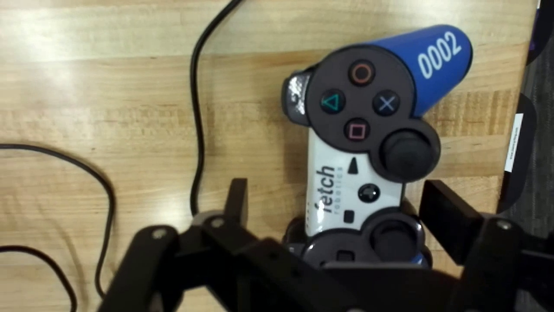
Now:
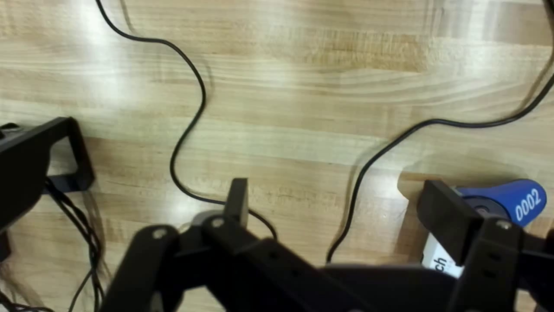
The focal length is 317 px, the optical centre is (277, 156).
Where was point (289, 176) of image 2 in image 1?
[99, 88]
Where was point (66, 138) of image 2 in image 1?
out of view
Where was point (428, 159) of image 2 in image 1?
[294, 26]
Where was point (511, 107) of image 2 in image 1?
out of view
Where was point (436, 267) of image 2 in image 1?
[323, 182]
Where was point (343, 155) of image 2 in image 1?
[168, 40]
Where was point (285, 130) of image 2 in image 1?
[68, 12]
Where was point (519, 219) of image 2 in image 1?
[427, 76]
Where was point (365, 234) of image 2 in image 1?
[234, 162]
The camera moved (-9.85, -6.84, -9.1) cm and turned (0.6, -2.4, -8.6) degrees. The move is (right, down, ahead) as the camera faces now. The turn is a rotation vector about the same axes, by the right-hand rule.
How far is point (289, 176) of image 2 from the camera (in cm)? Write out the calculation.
Match in image 1: (99, 88)
Lens distortion: small
With the camera's turn undone = (99, 88) rotated by (-0.6, 2.4, 8.6) degrees = (128, 69)
Disparity in x = 128 − 289 = -161 px
Pixels from centre = 128 − 277 = -149 px
Depth = (focal length × move right − pixels from centre × move ahead) ÷ disparity = (317 × (-9.85) − (-149) × (-9.1)) ÷ (-161) = (-3122.45 − 1355.9) ÷ (-161) = -4478.35 ÷ (-161) = 27.8 cm
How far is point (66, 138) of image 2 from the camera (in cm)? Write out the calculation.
Match in image 1: out of view, so can't triangulate
Estimated depth ≈ 28.0 cm
